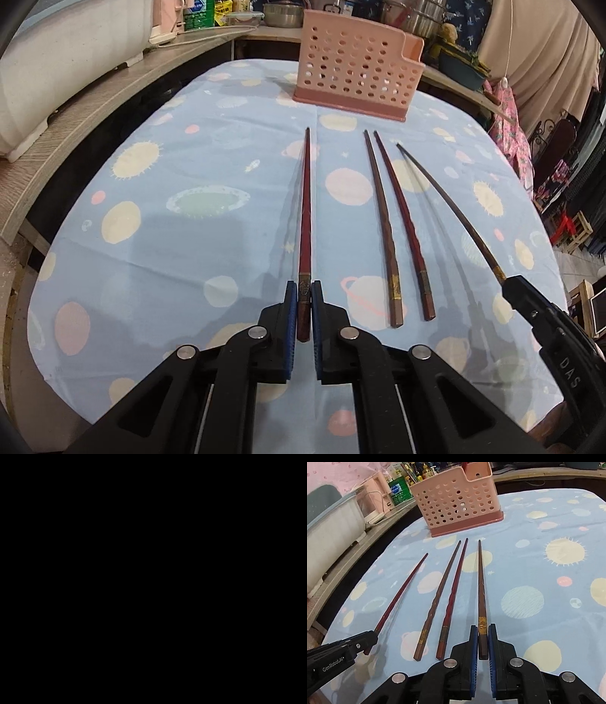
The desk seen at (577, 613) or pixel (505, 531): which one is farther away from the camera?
pixel (505, 531)
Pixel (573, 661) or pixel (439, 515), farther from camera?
pixel (439, 515)
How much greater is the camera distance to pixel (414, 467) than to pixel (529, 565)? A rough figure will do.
871 millimeters
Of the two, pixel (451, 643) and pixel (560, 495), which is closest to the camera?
pixel (451, 643)
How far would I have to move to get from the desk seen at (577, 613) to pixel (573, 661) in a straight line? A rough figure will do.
52 millimeters
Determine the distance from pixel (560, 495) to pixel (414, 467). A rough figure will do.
1174 millimeters
